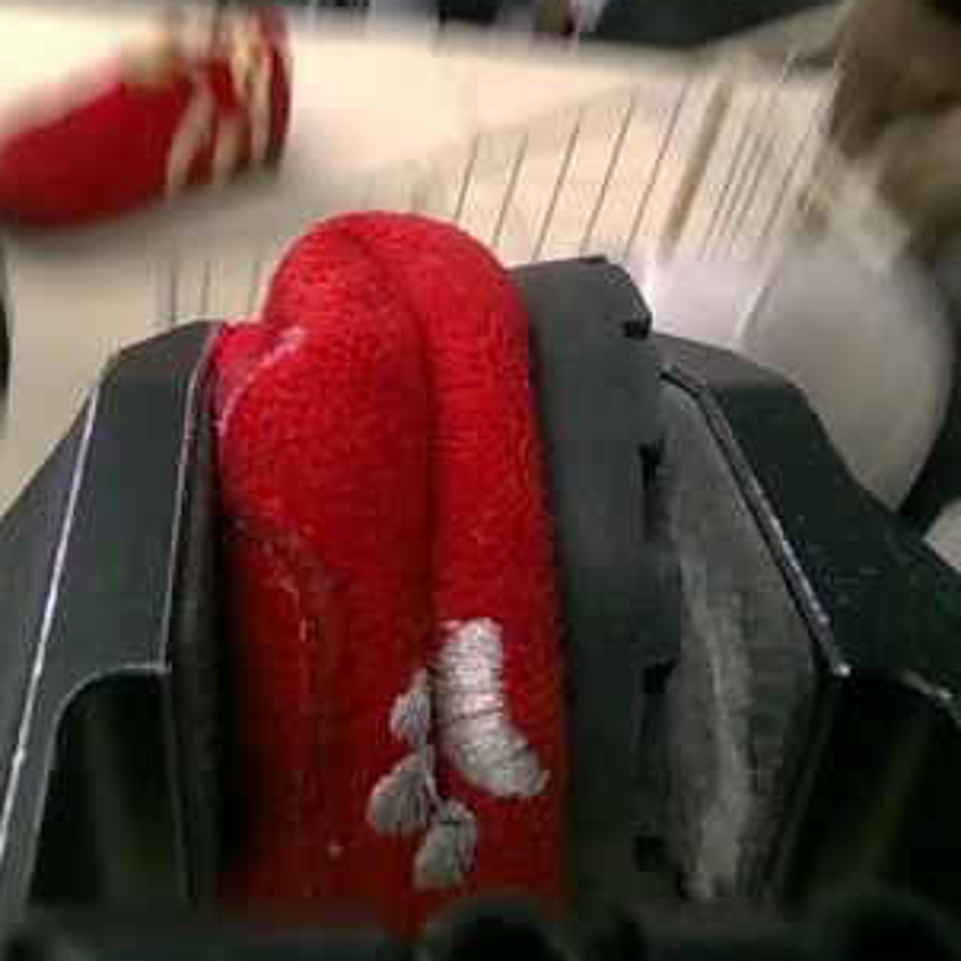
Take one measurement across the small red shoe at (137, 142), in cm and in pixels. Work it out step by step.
Real size ~ 5.7 cm
Edges: (114, 71), (157, 201)
Size in pixels = sqrt((157 - 114)**2 + (201 - 71)**2) = 137 px
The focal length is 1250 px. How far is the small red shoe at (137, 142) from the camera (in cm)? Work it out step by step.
Depth = focal length * real size / size in pixels = 1250 * 5.7 / 137 = 52.0 cm
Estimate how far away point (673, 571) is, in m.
0.073
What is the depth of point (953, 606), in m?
0.065
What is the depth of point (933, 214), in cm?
22.8
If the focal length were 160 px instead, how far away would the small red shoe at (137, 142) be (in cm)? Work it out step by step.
Depth = focal length * real size / size in pixels = 160 * 5.7 / 137 = 6.7 cm
